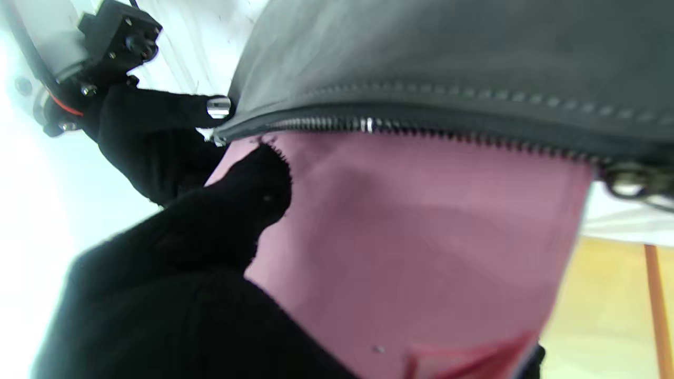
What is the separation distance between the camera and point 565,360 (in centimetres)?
34.6

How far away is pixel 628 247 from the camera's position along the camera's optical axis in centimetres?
37.7

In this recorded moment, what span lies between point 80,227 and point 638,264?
1.276 meters

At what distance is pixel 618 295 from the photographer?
1.160ft

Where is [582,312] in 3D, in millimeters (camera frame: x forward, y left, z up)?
(366, -319, -155)

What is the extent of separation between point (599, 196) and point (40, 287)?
1295 mm

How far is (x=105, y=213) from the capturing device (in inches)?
35.87

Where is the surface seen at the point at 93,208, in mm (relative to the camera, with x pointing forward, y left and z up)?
(887, 752, -49)

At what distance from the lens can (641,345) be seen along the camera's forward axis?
312 mm

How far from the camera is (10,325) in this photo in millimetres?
793

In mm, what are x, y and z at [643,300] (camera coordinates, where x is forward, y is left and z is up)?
(336, -369, -130)

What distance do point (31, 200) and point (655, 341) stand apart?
4.234ft

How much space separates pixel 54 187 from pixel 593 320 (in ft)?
4.027

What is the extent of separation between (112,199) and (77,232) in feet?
0.431

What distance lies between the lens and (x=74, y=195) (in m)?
0.847

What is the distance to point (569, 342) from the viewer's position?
35.4 centimetres

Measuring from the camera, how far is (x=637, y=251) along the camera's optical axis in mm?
368
